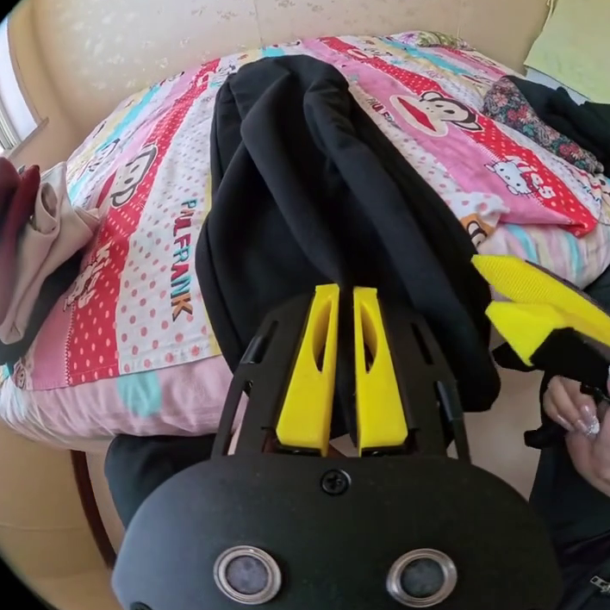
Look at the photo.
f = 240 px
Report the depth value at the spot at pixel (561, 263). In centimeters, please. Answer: approx. 19 centimetres
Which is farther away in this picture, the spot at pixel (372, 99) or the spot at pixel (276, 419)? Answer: the spot at pixel (372, 99)
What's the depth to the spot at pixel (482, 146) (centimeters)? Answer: approx. 30 centimetres
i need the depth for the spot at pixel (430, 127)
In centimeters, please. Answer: approx. 35 centimetres
